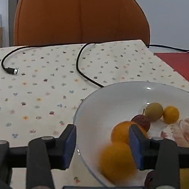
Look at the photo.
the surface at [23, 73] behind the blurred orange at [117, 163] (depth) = 17.9 centimeters
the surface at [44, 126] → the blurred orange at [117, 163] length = 11.6 centimeters
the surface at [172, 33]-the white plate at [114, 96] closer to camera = The white plate at [114, 96]
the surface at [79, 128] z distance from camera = 22.3 centimeters
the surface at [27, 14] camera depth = 50.7 centimeters
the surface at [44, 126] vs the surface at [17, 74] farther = The surface at [17, 74]
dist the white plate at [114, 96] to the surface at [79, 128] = 8.5 centimeters
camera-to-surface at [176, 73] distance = 43.1 centimeters
